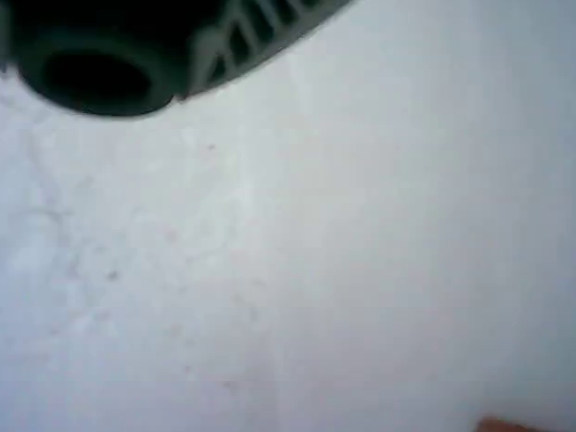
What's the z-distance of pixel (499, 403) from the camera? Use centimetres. Its depth is about 25cm.
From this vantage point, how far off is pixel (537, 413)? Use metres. I'd say 0.25m.
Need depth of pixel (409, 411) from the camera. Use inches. Its depth is about 10in.
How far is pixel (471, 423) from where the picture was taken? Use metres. Roughly 0.25m from the viewpoint.
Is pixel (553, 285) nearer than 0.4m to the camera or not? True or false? True.
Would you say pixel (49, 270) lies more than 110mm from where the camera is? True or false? True.
